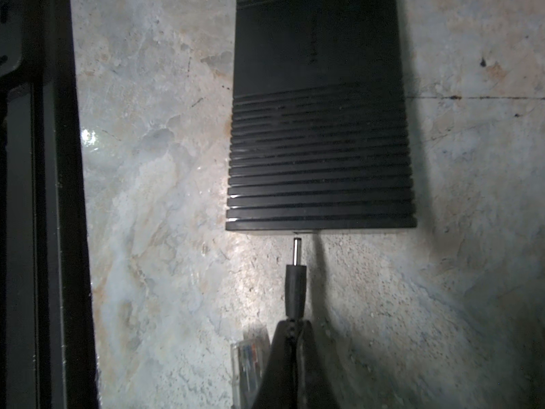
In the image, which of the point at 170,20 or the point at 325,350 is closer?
the point at 325,350

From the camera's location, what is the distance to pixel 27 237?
0.15 m

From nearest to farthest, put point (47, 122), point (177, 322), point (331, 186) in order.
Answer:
point (331, 186) < point (177, 322) < point (47, 122)

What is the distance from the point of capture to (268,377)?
0.07 m

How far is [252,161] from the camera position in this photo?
89 millimetres

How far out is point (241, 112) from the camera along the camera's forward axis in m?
0.09

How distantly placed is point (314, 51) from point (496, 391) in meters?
0.14

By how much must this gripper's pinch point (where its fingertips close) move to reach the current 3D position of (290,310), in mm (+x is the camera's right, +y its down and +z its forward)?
(-1, -11, -6)

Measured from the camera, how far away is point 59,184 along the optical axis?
0.15 m

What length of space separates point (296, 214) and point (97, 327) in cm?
12.4

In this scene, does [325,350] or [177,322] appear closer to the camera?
[325,350]

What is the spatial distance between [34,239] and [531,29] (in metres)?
0.27

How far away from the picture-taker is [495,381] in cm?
7.8

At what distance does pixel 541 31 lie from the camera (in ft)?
0.29

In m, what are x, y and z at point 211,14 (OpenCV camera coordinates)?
(-0.035, -0.104, 0.137)

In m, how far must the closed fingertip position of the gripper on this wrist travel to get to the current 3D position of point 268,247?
0.04

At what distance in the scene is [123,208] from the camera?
5.33 inches

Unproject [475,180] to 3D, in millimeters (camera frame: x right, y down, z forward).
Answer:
(85, -9, 88)

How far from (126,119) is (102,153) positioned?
0.078 ft

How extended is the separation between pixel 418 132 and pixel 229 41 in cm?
11.0

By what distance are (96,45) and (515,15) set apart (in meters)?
0.23

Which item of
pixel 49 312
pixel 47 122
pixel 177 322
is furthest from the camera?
pixel 47 122

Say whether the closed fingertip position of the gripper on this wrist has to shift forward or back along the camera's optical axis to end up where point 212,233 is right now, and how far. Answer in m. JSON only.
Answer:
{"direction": "forward", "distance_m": 0.023}

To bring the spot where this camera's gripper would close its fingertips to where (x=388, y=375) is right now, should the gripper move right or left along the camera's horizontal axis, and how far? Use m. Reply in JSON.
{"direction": "right", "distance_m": 0.038}

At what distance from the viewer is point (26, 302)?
0.470ft

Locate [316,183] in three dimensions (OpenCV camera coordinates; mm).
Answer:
(16, -7, 81)

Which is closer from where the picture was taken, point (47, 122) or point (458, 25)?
point (458, 25)
